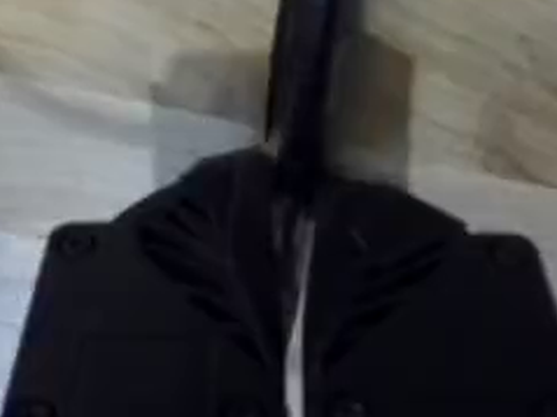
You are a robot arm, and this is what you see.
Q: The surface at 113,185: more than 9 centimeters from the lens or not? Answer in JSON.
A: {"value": true}
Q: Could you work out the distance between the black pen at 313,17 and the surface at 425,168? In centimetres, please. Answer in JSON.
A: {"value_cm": 4.8}
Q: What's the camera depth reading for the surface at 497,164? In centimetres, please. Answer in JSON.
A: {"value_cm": 20.4}
